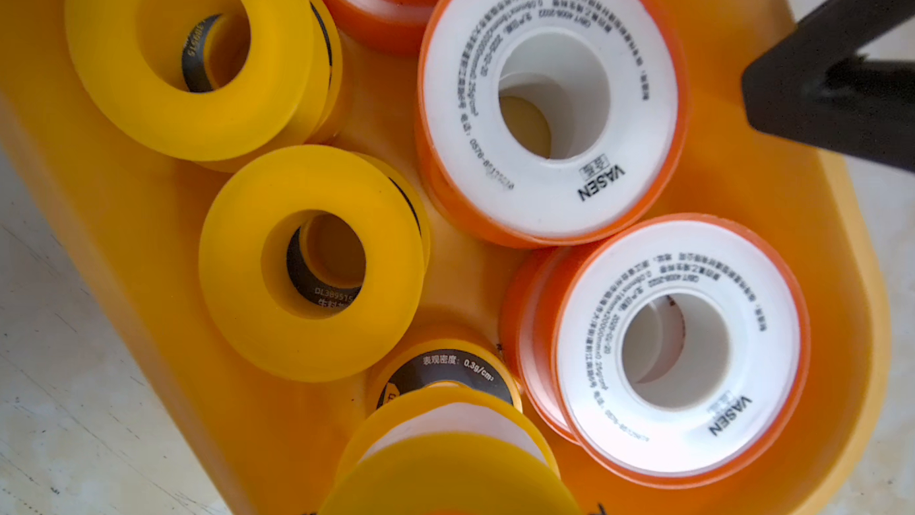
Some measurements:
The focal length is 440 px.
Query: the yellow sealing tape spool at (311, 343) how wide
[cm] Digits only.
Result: 5.7
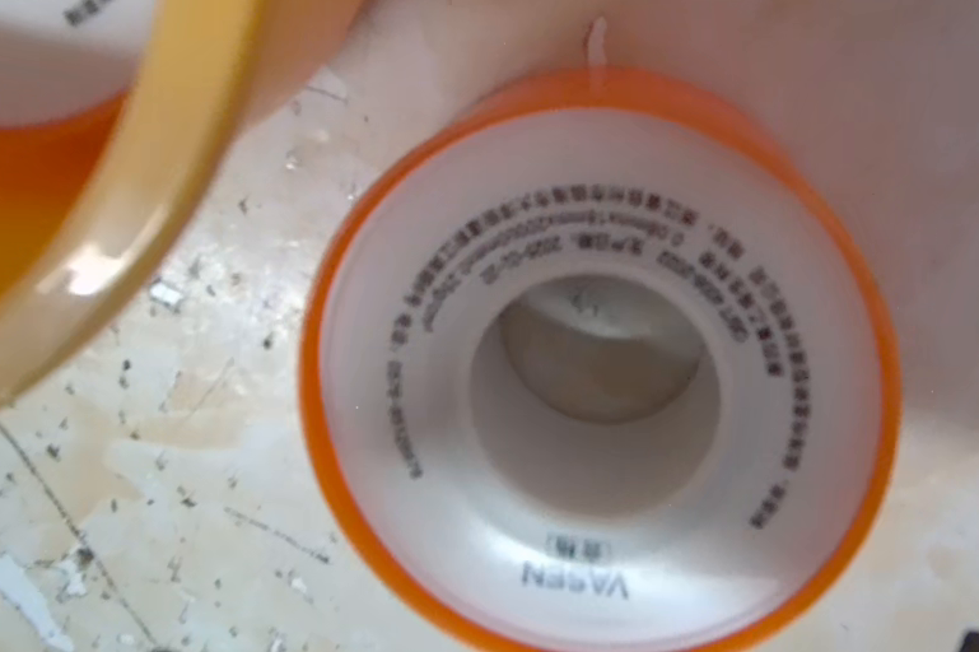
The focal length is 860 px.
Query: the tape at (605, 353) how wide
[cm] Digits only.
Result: 7.1
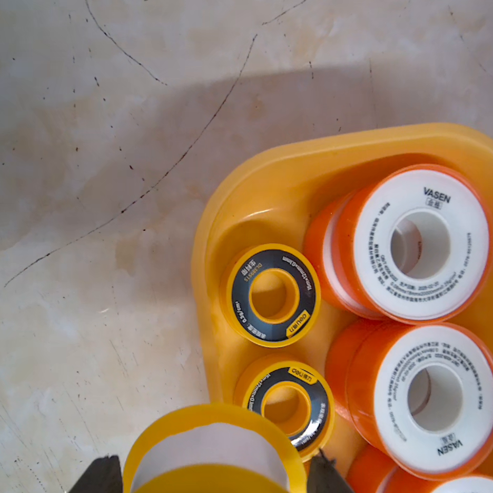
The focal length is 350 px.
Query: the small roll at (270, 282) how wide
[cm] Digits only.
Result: 5.4
